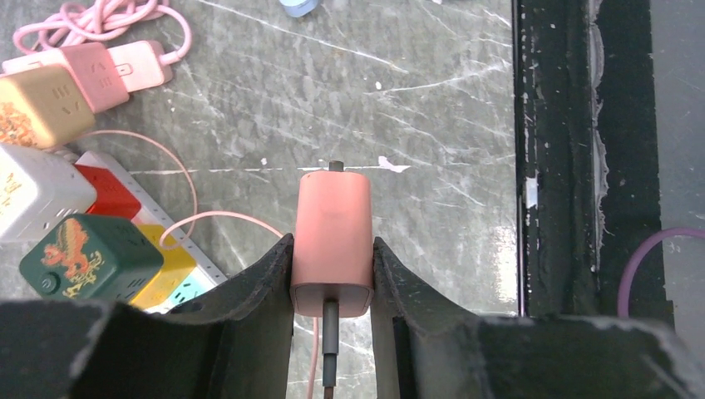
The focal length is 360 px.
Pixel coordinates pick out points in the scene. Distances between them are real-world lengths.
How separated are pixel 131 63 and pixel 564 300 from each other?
0.488 meters

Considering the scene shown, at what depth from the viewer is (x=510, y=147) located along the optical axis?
1.152 ft

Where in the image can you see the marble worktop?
(433, 109)

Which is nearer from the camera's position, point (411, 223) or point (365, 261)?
point (365, 261)

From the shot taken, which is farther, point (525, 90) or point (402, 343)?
point (525, 90)

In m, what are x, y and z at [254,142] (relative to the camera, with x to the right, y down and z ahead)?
(-0.103, -0.063, 0.382)

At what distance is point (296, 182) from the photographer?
375 mm

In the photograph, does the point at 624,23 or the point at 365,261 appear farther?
the point at 624,23

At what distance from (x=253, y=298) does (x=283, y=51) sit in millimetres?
354

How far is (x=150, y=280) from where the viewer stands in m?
0.291

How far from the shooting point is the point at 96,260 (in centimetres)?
23.9

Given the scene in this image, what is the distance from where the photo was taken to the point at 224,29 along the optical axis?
1.288 feet

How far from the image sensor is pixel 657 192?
1.078 ft

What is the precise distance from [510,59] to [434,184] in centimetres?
14.6

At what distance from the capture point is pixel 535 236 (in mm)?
344

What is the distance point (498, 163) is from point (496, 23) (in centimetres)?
14.1

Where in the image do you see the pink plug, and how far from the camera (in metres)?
(332, 219), 0.119 metres

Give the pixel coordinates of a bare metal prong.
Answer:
(337, 165)

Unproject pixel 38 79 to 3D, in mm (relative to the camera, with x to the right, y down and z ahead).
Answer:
(-248, -97, 281)

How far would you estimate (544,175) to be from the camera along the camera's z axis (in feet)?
1.133
